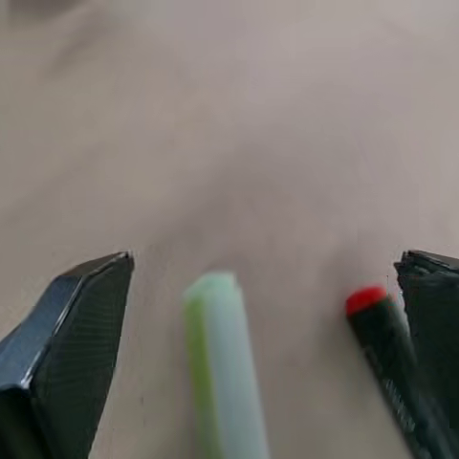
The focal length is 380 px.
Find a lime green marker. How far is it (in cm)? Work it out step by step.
Location: (227, 363)
Edges: (191, 373), (252, 363)
Span in pixels = sqrt((252 - 191)**2 + (373 - 363)**2) = 62 px
True span ~ 2.1 cm
Depth = focal length * true span / span in pixels = 380 * 2.1 / 62 = 12.9 cm
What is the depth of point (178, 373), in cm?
12.1
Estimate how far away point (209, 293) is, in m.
0.137
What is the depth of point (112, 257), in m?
0.092
